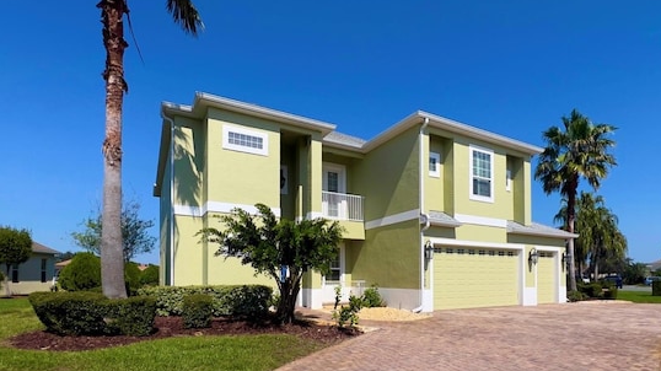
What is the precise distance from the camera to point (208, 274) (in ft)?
47.1

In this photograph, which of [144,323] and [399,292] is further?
[399,292]

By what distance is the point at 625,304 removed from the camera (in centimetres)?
2099

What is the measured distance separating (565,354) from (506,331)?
9.40 ft

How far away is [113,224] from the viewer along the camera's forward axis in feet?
35.4

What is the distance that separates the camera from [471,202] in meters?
17.8

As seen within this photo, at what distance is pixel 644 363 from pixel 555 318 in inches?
253

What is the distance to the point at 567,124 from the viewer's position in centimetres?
2509

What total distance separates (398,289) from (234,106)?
8.60 m

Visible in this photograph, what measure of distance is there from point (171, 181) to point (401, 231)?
8244mm

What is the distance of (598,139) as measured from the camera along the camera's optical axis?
2437 centimetres

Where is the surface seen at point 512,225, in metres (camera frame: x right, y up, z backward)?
(7.84, -1.72, -19.28)

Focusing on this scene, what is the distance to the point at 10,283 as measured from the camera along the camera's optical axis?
96.6ft

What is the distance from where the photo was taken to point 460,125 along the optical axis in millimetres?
17026

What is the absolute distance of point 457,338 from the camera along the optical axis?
10384 mm

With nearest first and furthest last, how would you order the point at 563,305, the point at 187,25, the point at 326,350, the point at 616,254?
the point at 326,350, the point at 187,25, the point at 563,305, the point at 616,254

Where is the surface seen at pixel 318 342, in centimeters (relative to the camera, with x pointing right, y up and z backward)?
(-24, -330, -971)

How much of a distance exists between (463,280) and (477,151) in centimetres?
516

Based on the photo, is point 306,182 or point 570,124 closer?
point 306,182

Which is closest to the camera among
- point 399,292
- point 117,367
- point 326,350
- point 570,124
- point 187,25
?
point 117,367

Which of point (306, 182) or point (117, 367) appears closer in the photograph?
point (117, 367)

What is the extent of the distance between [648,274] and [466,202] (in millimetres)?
74040

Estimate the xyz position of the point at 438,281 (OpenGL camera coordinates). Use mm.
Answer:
(3905, -3494, -16431)
